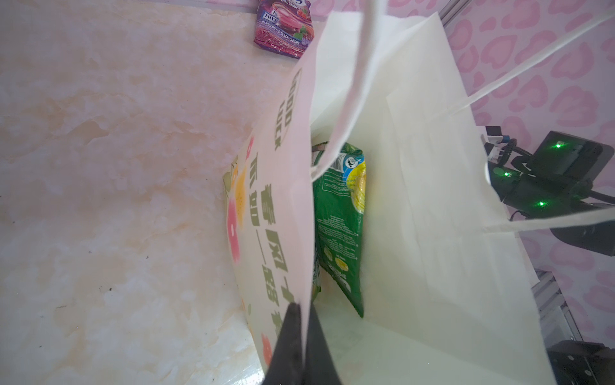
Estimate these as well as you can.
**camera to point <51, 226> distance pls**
253 mm

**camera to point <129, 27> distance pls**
345 mm

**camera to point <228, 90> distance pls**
377 mm

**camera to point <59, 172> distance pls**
268 mm

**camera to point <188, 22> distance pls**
384 mm

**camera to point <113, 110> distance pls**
306 mm

